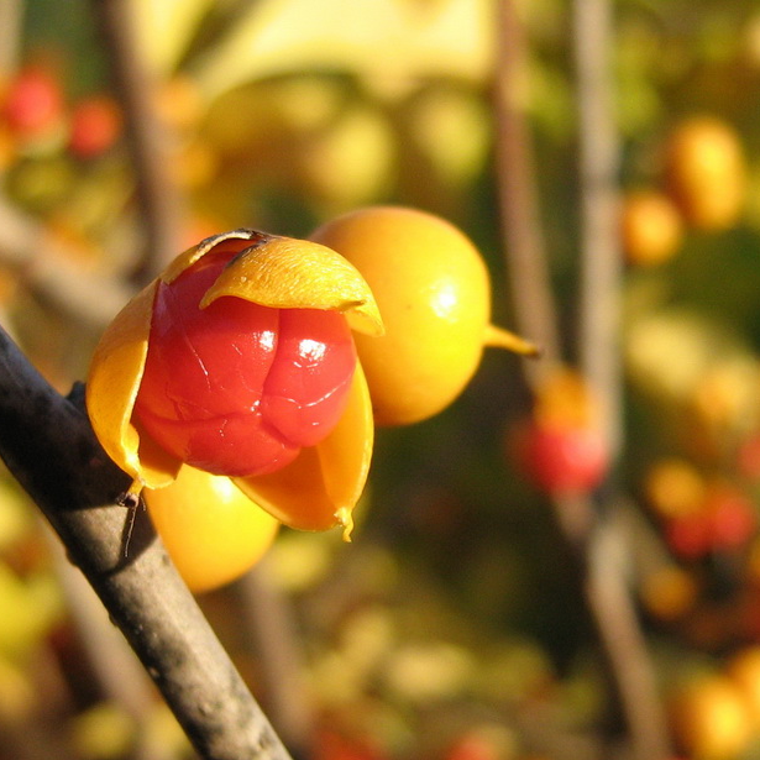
Between the vine stem at pixel (608, 384) and the glossy red seed at pixel (241, 376), the one closer to the camera is the glossy red seed.
Out of the yellow leaf at pixel (357, 24) and the yellow fruit with pointed tip at pixel (417, 308), the one further from the camera is the yellow leaf.
